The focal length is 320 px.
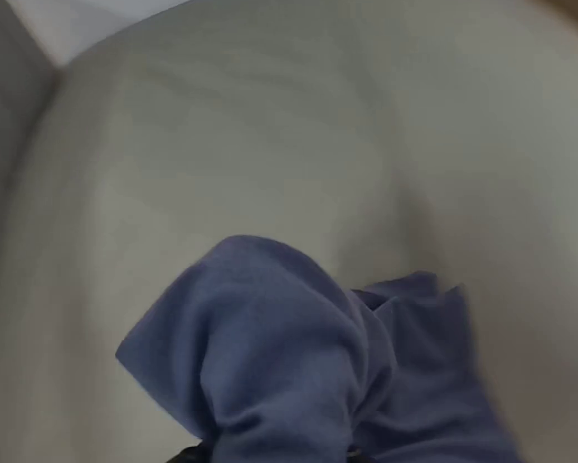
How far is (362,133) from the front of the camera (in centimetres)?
30.7

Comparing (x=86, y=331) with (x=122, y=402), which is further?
(x=86, y=331)

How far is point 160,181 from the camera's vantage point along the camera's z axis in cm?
31.4

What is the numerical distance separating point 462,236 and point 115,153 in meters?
0.392

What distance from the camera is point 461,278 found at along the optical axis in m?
0.215

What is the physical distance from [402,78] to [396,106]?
0.068m

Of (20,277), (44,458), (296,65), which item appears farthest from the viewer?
(296,65)

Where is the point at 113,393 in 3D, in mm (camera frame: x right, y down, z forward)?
(-143, 125, 206)

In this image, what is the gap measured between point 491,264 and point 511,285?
2.3 cm

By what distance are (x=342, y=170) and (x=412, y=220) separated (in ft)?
0.252

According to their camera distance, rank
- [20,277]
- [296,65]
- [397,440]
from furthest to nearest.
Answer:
[296,65] > [20,277] > [397,440]

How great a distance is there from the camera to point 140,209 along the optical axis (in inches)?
11.76

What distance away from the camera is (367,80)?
1.186ft

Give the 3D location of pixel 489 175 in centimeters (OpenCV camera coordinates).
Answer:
(18.7, -6.2, 26.3)

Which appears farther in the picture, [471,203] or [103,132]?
[103,132]

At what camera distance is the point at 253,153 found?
12.25 inches

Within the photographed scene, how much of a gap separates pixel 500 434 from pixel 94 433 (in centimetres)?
31.5

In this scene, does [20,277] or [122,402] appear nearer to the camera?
[122,402]

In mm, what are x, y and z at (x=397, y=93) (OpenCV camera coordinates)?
(124, -164, 341)

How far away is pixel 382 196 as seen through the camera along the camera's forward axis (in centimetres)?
26.2

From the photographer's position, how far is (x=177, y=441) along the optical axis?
181 millimetres

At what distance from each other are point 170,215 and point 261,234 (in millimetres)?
94

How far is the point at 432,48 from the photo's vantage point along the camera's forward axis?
40.8 cm
